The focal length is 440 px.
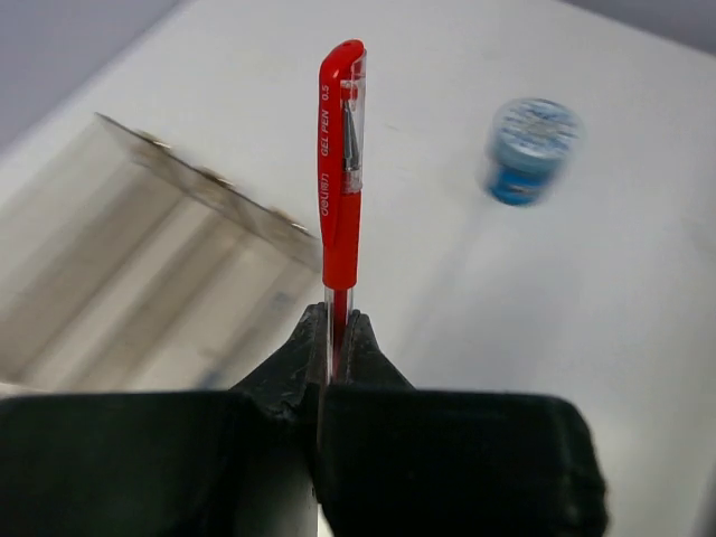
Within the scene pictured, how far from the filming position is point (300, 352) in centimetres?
10.2

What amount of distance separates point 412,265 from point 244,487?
343 mm

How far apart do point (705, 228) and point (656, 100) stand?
0.482 feet

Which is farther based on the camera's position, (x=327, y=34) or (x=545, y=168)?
(x=327, y=34)

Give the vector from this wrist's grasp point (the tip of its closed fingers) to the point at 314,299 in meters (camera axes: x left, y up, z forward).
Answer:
(0.031, -0.006, 0.227)

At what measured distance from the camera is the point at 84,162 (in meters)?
0.458

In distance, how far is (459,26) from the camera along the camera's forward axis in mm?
497

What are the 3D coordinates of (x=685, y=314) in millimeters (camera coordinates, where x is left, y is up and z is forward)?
(-263, -34, 350)

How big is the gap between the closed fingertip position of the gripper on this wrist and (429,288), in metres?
0.235

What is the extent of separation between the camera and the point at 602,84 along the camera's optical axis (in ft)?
1.472

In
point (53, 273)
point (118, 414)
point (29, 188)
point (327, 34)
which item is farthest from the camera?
point (327, 34)

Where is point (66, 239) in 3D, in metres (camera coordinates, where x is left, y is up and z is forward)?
(0.282, 0.032, 0.421)

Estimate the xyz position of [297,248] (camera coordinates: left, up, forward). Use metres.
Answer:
(0.054, 0.021, 0.392)

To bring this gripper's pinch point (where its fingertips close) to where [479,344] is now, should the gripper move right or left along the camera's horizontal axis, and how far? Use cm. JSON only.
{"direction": "right", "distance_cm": 10.3}

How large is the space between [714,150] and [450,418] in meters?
0.513

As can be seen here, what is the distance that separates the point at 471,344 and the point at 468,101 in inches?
10.09

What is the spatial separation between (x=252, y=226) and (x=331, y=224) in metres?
0.301

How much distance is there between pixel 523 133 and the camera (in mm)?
347

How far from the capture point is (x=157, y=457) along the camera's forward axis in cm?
3.1

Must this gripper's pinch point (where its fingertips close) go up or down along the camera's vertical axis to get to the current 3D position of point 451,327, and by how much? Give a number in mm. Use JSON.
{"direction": "down", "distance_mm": 28}

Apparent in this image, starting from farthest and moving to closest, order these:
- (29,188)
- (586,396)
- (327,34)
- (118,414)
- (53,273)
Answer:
1. (327,34)
2. (29,188)
3. (53,273)
4. (586,396)
5. (118,414)

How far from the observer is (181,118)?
18.63 inches

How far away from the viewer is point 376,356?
0.332 feet

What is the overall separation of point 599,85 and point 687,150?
0.350 ft

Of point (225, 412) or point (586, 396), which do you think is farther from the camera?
point (586, 396)

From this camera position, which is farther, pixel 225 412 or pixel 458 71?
pixel 458 71

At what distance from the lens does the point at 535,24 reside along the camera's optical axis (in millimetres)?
490
